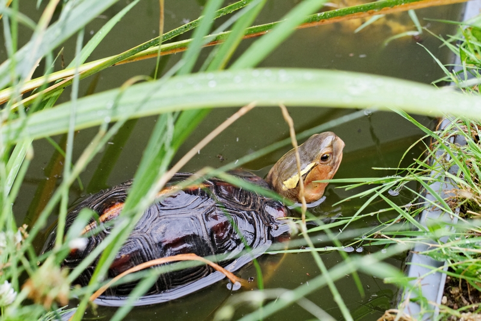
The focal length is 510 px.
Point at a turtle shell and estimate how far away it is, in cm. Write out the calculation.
Location: (183, 234)
Endpoints: (42, 250), (286, 212)
Span in the image = sqrt((286 - 42)**2 + (250 - 212)**2) = 247 px
Real span ~ 15.0 cm
Depth = focal length * real span / span in the image = 510 * 15.0 / 247 = 31.0 cm
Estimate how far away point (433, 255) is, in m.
0.25
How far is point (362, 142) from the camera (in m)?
0.38
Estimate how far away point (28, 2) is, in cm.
41.9
